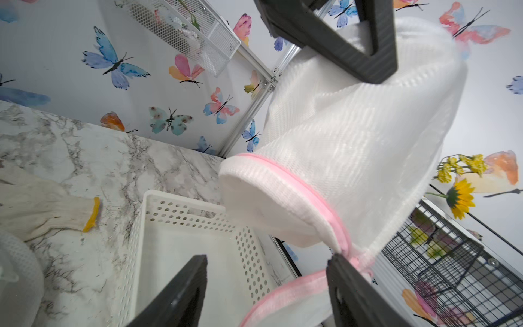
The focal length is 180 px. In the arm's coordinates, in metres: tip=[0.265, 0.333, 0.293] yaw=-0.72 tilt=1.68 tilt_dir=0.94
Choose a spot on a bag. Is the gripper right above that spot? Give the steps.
Bag: pixel (353, 142)
Where the gripper would land: (264, 266)
Error right in the image ≈ 0.000 m
Error up in the image ≈ 0.018 m
Image right, in the arm's axes = (cos(yaw), sin(yaw)) = (cos(-0.72), sin(-0.72)) = (0.752, -0.659)
Image up, in the arm's axes = (-sin(yaw), cos(yaw)) = (0.659, 0.752)
Move = error right · image right + error up · image up = 0.000 · (0.752, -0.659) + 0.018 · (0.659, 0.752) = (0.012, 0.014) m
Goal = tip + move = (0.265, 0.333) + (0.012, 0.014) = (0.277, 0.347) m
Distance to move = √(0.012² + 0.014²) = 0.018 m
Lined up (within 0.02 m)? 0.018 < 0.02, so yes
